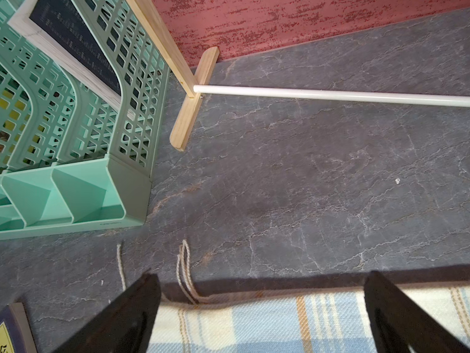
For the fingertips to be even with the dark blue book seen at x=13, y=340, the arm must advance 3.4 in.
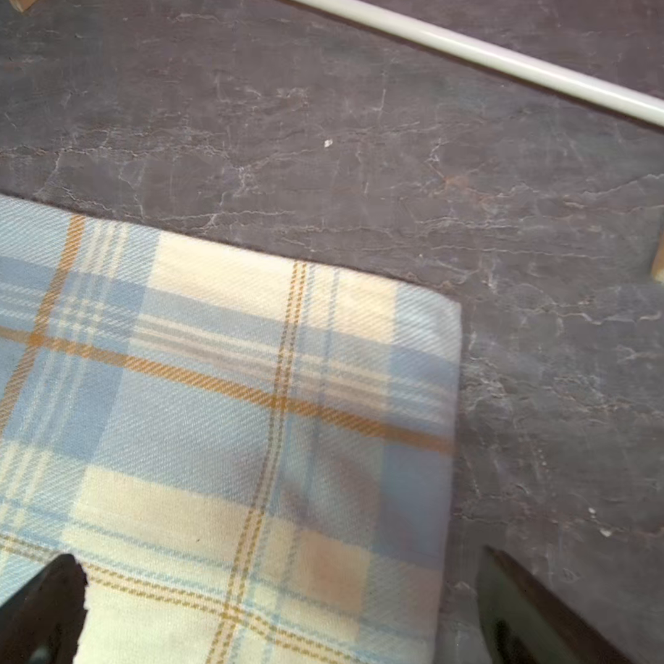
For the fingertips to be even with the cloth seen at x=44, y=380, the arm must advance 5.8 in.
